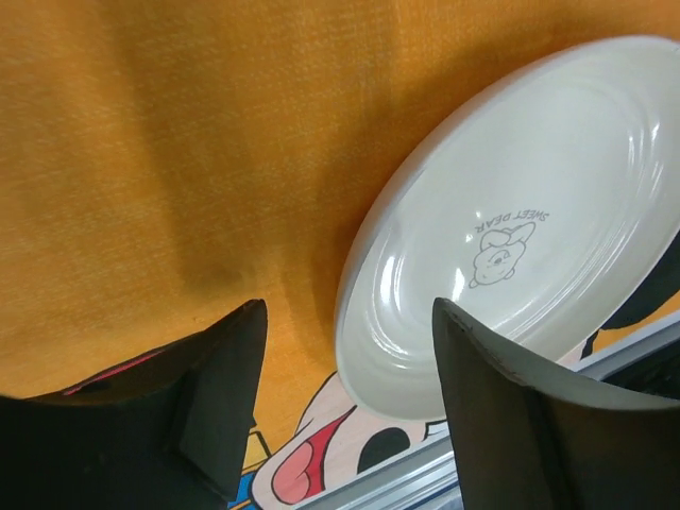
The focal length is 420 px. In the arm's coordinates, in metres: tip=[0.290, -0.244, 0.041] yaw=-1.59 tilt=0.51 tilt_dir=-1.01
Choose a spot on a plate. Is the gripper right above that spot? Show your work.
Plate: at (532, 211)
Where the gripper would land: (346, 306)
Offset right in the image ≈ 0.105 m
Offset up in the image ≈ 0.005 m
Image right, in the arm's axes = (cos(yaw), sin(yaw)) = (cos(-1.59), sin(-1.59)) = (-0.019, -1.000)
Image up, in the arm's axes = (-sin(yaw), cos(yaw)) = (1.000, -0.019)
Move = offset right * image right + offset up * image up = 0.105 * (-0.019, -1.000) + 0.005 * (1.000, -0.019) = (0.003, -0.105) m
New position = tip + move = (0.290, -0.244) + (0.003, -0.105) = (0.293, -0.349) m
Distance to move = sqrt(0.003^2 + (-0.105)^2) = 0.105 m
Lined up (within 0.02 m)? 0.105 >= 0.02, so no
